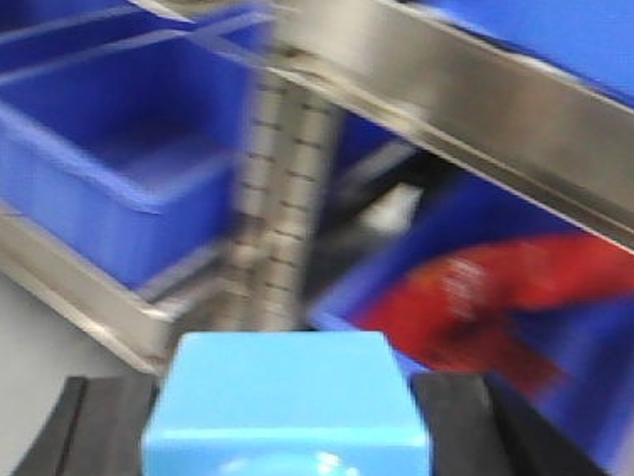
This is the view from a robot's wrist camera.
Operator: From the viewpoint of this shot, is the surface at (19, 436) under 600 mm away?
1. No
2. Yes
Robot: 1
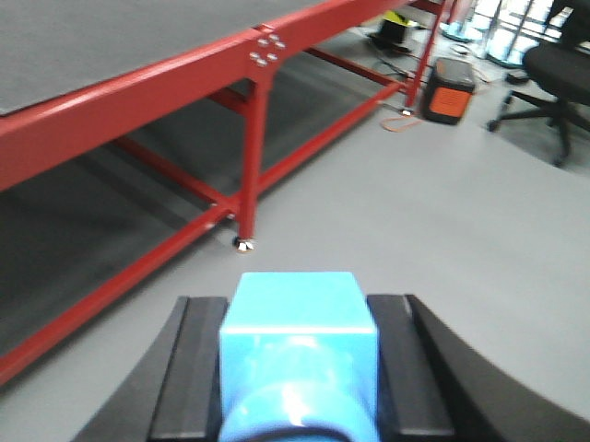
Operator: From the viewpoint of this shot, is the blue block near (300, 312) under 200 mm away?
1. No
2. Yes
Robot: 2
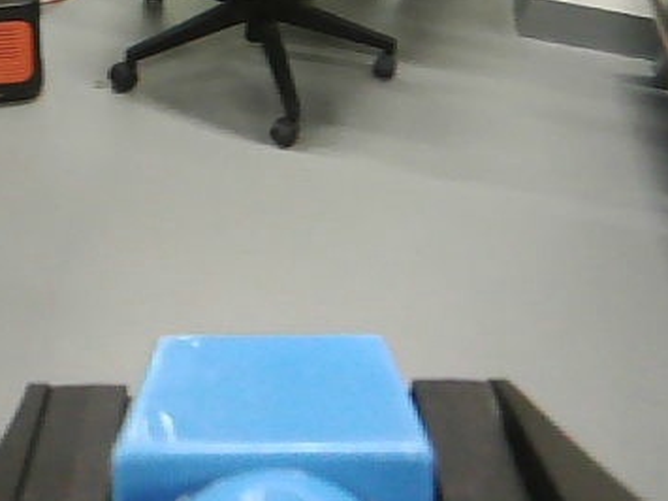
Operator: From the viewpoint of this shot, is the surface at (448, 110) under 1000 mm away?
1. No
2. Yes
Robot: 1
